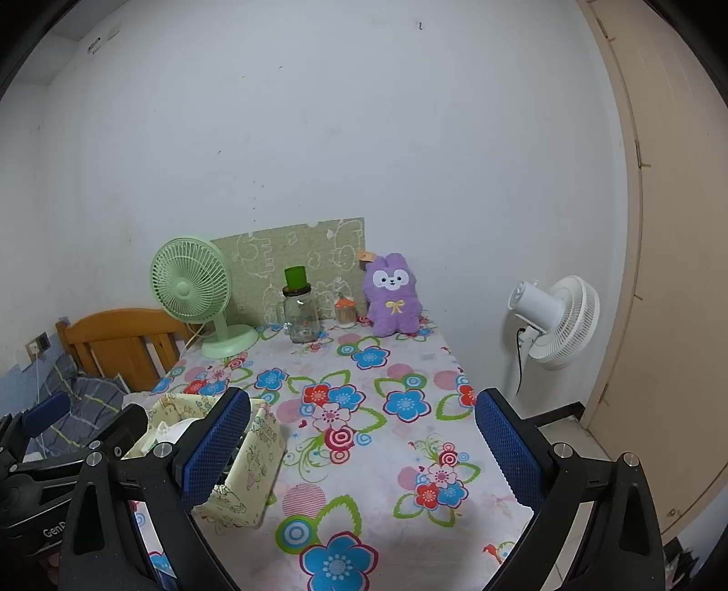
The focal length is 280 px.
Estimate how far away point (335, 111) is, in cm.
60.7
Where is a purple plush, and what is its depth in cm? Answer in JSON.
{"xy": [395, 308], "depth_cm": 67.5}
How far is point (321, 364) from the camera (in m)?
0.599
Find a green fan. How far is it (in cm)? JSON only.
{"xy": [188, 273], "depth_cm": 52.9}
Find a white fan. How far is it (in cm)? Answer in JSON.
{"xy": [562, 317], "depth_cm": 62.9}
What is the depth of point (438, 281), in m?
0.802
